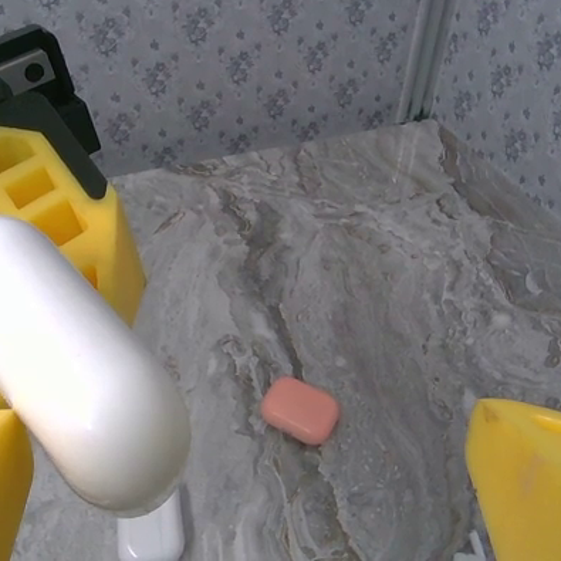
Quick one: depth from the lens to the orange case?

About 44.2 centimetres

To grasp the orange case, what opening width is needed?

About 5.9 centimetres

